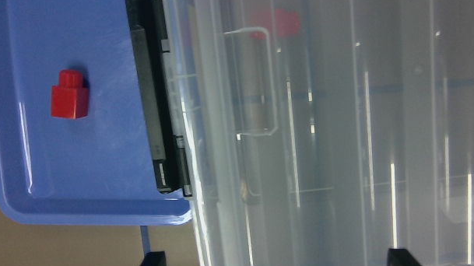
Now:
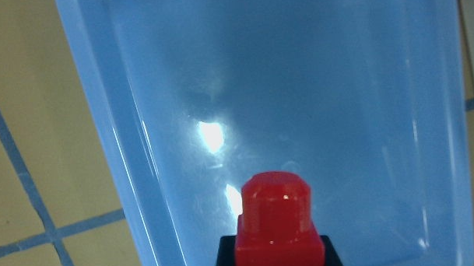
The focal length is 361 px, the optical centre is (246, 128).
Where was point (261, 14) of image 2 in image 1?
[96, 13]
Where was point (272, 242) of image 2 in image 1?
moved
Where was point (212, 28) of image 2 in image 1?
[65, 14]
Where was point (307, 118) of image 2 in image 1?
[115, 84]
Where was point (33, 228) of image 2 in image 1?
out of view
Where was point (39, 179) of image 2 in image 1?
out of view
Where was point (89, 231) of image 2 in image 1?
out of view
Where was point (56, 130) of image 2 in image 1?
out of view
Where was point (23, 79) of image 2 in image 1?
out of view
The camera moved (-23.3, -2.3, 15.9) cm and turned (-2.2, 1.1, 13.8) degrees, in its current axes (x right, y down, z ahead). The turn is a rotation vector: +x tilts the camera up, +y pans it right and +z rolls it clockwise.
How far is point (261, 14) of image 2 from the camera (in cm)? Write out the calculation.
Match in image 1: (96, 13)
Lens distortion: small
With the camera's turn undone = (96, 13) rotated by (2.2, -1.1, -13.8) degrees = (61, 38)
Shift in x = 61 - 261 = -200 px
Pixels from centre = 61 - 246 = -185 px
Depth = (focal length * move right - pixels from centre * move ahead) / shift = (361 * (-23.3) - (-185) * 15.9) / (-200) = (-8411.3 - (-2941.5)) / (-200) = -5469.8 / (-200) = 27.3 cm
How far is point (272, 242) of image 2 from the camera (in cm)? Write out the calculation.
Match in image 1: it moved, so can't triangulate
Depth by eye ~ 12.6 cm
